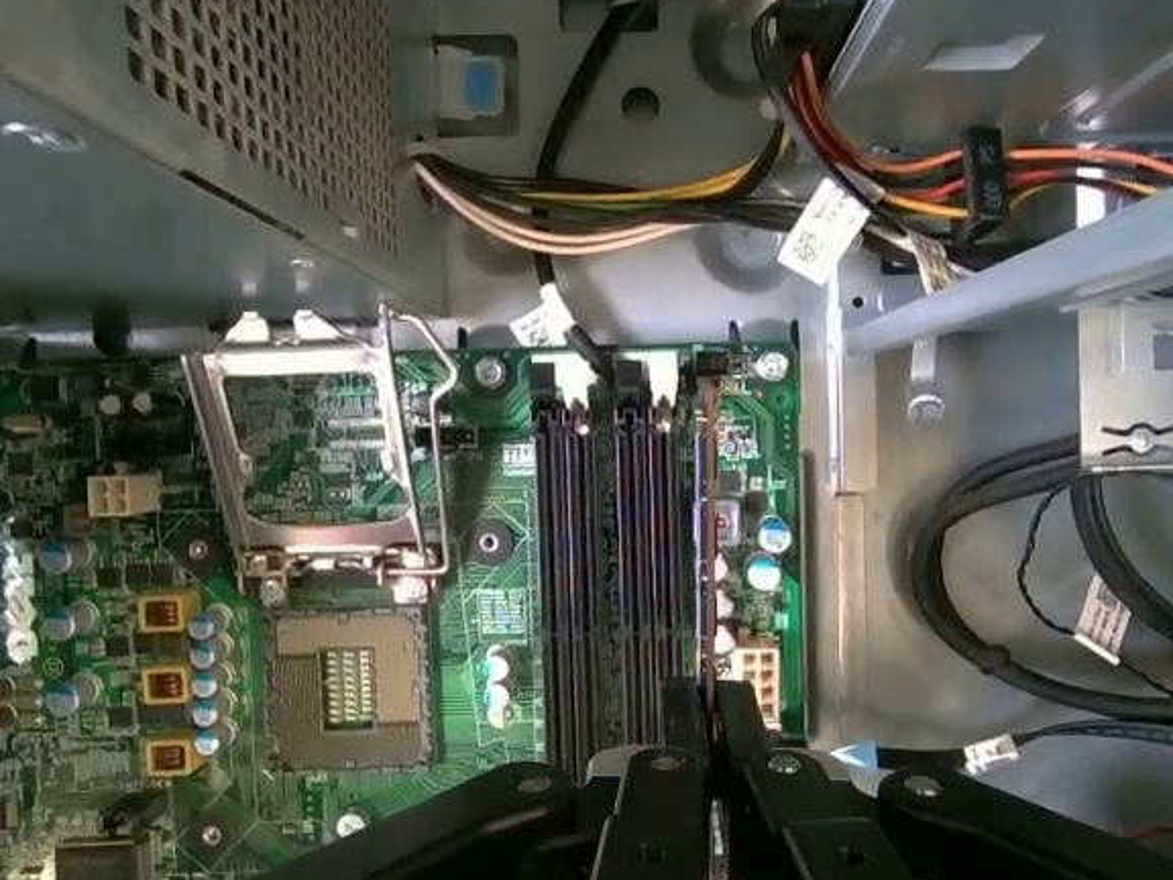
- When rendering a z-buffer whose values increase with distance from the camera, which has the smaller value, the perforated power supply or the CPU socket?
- the perforated power supply
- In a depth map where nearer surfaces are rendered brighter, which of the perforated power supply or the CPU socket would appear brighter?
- the perforated power supply
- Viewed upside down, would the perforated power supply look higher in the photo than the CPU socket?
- no
